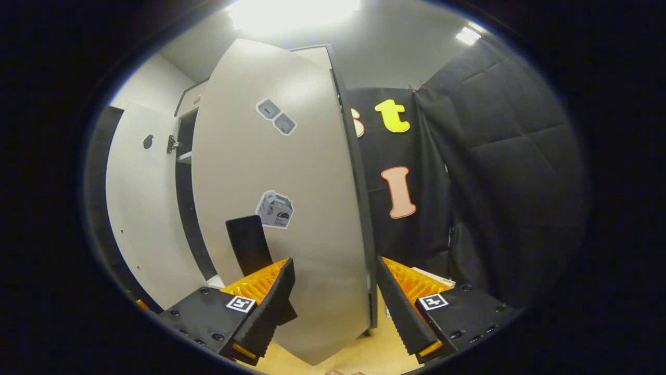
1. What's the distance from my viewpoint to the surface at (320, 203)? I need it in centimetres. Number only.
28
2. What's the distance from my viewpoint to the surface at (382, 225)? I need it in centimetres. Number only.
80
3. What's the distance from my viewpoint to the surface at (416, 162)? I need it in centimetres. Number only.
86
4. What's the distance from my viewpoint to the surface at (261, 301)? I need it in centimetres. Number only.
7
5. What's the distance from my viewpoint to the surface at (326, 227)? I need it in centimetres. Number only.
28
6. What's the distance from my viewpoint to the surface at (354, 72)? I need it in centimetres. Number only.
99
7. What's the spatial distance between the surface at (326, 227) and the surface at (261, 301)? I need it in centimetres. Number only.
21
